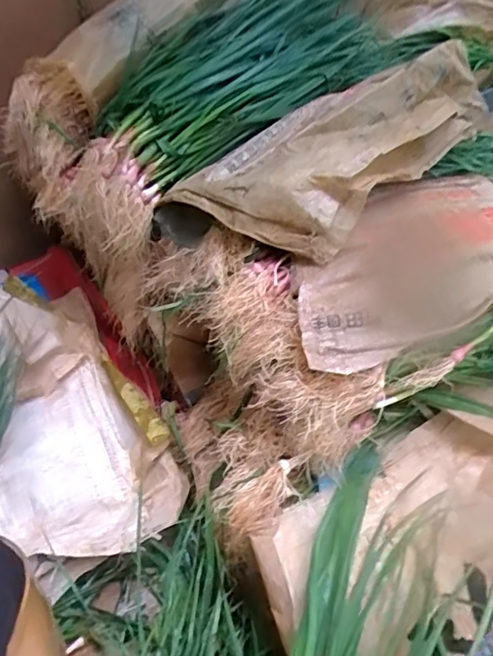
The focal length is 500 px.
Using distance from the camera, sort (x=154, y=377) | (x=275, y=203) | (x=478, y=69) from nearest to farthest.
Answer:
(x=275, y=203)
(x=154, y=377)
(x=478, y=69)

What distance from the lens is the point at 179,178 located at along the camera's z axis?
767mm

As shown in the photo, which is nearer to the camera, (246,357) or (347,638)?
(347,638)

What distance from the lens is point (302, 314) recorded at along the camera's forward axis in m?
0.58

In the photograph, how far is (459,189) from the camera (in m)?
0.75

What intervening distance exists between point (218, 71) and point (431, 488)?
2.196 feet

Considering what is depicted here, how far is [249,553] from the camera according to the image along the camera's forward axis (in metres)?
0.61

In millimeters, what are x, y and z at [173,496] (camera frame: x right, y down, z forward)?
(-111, 257, 771)

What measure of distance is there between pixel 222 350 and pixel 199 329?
106mm

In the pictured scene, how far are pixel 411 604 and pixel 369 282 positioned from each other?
0.35 meters

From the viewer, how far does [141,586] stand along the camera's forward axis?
731 millimetres

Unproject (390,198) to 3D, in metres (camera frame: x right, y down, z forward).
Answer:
(0.203, -0.183, 0.704)

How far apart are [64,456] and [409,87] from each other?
0.77 meters

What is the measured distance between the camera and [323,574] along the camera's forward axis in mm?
545

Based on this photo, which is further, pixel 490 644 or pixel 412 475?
pixel 412 475

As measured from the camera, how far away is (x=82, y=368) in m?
0.85

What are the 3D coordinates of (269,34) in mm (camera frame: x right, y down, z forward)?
(36, -460, 777)

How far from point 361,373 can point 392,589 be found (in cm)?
23.3

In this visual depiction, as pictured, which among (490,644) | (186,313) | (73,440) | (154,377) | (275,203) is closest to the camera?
(490,644)

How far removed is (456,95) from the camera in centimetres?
79.7

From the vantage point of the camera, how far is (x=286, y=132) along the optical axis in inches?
29.27

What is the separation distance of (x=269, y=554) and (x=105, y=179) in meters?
0.56

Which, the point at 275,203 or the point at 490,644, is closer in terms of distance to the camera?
the point at 490,644
